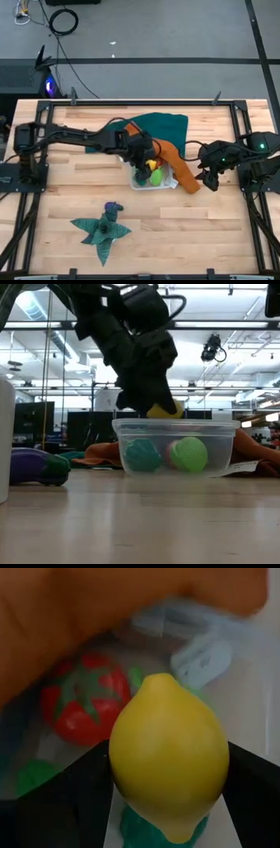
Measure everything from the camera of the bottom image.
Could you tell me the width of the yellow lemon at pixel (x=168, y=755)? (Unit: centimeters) About 4.5 centimeters, judging by the image.
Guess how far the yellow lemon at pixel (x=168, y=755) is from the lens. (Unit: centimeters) Around 7.8 centimeters.
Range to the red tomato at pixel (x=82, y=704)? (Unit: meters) Roughly 0.137 meters.
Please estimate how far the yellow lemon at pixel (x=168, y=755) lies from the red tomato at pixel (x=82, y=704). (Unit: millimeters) They're about 74 millimeters apart.
